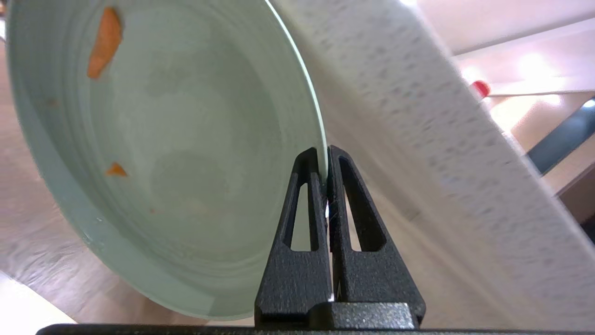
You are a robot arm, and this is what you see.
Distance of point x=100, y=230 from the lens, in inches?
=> 8.2 in
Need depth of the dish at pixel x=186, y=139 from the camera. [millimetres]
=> 182 mm
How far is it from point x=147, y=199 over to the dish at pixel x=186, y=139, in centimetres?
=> 6.1 cm
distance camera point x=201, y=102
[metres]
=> 0.171 m
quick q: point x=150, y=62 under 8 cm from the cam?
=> no
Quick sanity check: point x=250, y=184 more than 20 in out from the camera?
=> no
